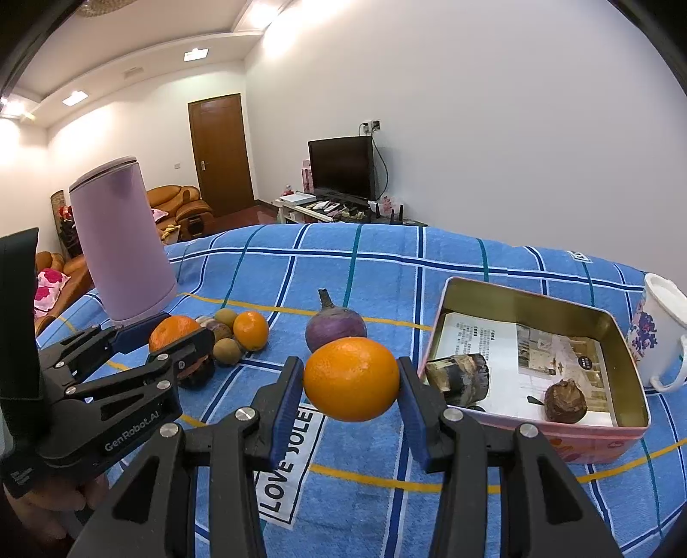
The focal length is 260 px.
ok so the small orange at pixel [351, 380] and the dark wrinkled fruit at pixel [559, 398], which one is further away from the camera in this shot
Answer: The dark wrinkled fruit.
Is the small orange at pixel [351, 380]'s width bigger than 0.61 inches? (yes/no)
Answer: Yes.
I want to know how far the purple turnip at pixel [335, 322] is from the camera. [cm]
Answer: 21.1 centimetres.
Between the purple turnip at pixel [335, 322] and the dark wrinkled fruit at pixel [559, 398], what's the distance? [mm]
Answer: 192 millimetres.
